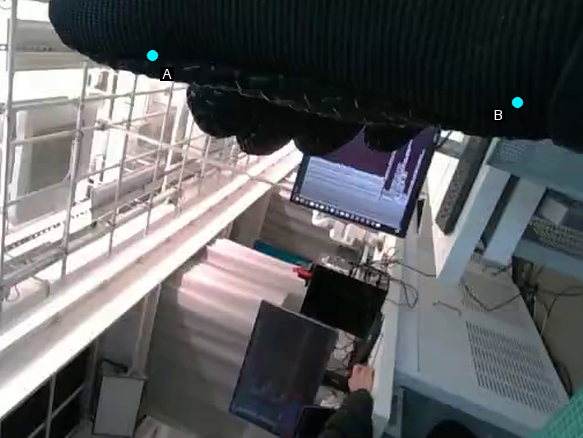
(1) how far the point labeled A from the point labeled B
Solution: ~0.053 meters
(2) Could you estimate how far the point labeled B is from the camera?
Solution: ~0.056 meters
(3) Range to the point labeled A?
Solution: ~0.071 meters
